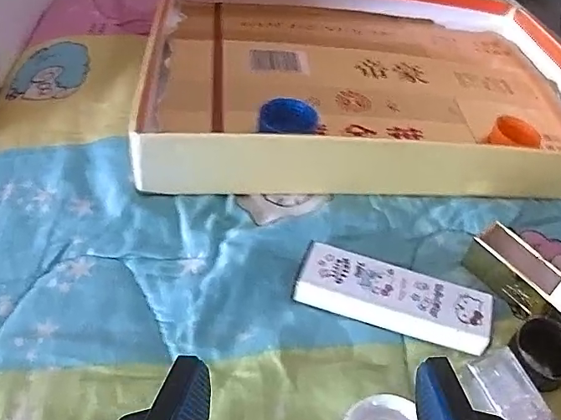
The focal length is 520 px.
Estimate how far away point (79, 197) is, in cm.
21.5
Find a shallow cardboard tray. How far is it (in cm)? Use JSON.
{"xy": [393, 185], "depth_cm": 24.2}
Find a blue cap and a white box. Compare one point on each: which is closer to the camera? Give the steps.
Blue cap: pixel (286, 115), depth ≈ 26.1 cm
White box: pixel (395, 298), depth ≈ 19.3 cm
Compare the depths: 19.3 < 26.1
Closer: white box
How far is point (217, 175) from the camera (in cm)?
22.1
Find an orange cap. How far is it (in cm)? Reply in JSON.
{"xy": [512, 130], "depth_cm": 29.2}
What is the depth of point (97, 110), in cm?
26.2
